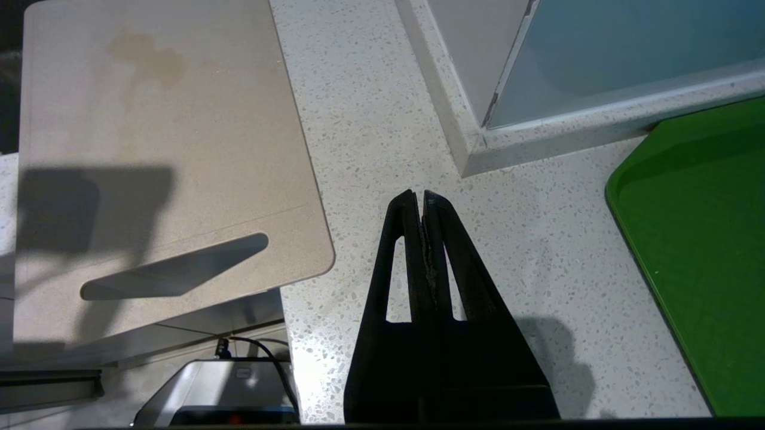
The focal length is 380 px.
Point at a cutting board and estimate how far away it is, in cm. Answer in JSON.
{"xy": [162, 149], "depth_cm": 35.3}
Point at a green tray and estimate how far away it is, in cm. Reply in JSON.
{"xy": [698, 251], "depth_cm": 30.8}
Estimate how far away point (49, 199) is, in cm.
33.7
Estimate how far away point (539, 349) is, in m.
0.288
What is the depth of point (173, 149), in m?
0.353
